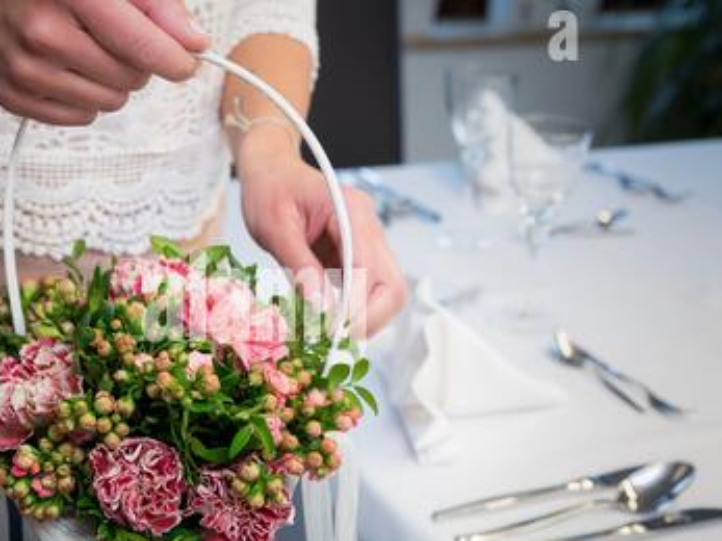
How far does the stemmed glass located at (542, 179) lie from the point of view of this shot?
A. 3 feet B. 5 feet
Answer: B. 5 feet
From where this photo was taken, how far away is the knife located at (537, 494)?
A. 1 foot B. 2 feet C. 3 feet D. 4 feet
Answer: D. 4 feet
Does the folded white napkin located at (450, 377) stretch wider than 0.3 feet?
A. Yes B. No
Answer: A. Yes
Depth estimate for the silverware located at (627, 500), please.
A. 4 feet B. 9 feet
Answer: A. 4 feet
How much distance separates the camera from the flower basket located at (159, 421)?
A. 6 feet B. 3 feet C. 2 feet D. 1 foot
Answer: B. 3 feet
